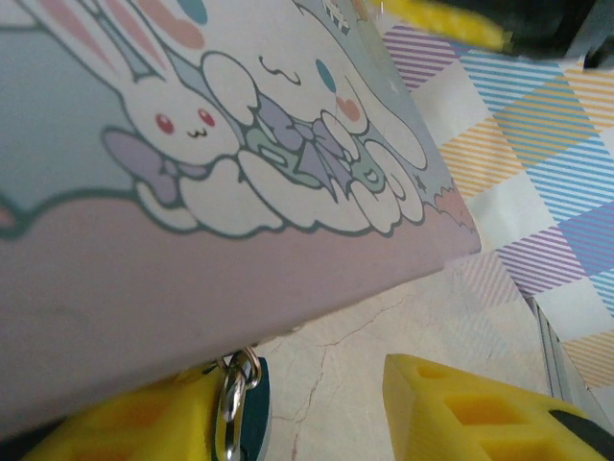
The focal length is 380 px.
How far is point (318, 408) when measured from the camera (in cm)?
13.9

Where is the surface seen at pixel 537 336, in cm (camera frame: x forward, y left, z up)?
(46.6, -29.5, -13.1)

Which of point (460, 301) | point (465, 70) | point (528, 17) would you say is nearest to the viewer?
point (528, 17)

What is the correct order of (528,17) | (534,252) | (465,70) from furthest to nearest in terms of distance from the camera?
1. (534,252)
2. (465,70)
3. (528,17)

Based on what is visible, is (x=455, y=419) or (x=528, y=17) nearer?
(x=455, y=419)

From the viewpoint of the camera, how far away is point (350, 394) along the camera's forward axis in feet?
0.511

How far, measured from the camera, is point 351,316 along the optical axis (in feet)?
0.595

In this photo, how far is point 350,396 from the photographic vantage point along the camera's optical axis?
0.509 feet

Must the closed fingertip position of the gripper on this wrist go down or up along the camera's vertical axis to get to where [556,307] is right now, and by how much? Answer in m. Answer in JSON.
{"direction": "down", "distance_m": 0.077}

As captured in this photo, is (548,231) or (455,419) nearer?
(455,419)

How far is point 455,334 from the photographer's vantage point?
26.9 centimetres

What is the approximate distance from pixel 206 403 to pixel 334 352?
0.305 feet

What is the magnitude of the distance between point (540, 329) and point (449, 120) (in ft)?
1.018

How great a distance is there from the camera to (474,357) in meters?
0.277

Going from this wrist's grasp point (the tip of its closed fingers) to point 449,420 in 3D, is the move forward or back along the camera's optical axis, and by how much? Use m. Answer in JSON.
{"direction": "back", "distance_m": 0.032}

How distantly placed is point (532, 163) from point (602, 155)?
2.93 inches

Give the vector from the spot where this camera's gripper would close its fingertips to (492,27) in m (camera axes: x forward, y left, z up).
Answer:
(0.029, -0.062, 0.102)

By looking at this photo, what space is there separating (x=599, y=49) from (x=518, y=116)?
42.5 cm

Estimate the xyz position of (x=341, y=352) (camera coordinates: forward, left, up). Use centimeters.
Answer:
(16.3, -1.7, -5.3)

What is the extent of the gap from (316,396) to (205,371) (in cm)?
7.4

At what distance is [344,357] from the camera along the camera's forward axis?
0.164m

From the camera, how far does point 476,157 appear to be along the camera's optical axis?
0.530 metres

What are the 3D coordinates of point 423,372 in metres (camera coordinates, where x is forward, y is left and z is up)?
(0.079, -0.026, -0.029)

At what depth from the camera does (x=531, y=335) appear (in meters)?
0.444

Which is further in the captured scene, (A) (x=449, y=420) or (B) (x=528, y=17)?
(B) (x=528, y=17)

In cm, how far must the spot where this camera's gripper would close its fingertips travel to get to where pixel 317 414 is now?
5.4

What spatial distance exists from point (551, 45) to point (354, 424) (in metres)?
0.157
